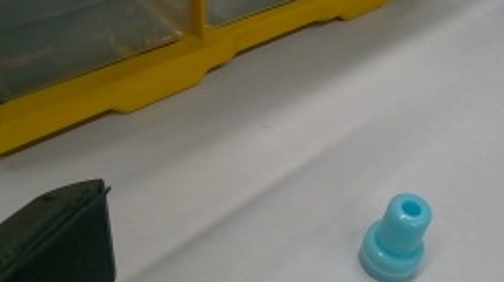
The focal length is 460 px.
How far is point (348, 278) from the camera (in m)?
0.197
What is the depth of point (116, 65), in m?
0.243
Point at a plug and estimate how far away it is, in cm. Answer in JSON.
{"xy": [398, 239], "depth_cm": 18.4}
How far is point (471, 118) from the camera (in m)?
0.287
